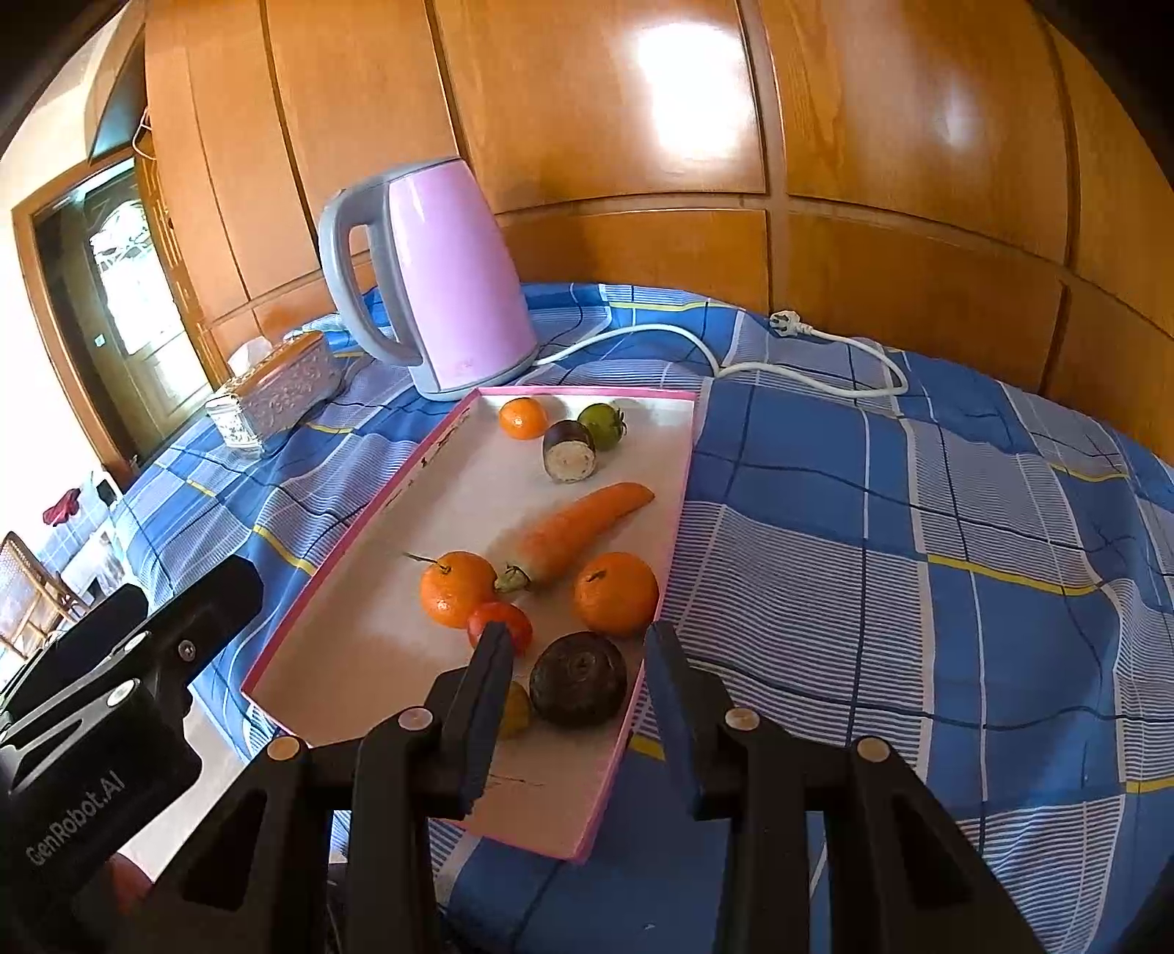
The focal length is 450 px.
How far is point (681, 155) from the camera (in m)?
0.370
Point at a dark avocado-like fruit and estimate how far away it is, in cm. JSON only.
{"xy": [580, 674], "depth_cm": 17.5}
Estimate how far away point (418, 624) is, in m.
0.231
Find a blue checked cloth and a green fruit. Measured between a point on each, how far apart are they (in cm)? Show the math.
Blue checked cloth: pixel (943, 571), depth ≈ 20.4 cm
Green fruit: pixel (601, 419), depth ≈ 30.5 cm
Offset in the image plane ≈ 22.7 cm
Depth offset = 30.5 − 20.4 = 10.1 cm
Distance = √(offset in the image plane² + depth offset²) = √(22.7² + 10.1²) = 24.8 cm
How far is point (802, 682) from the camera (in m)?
0.179
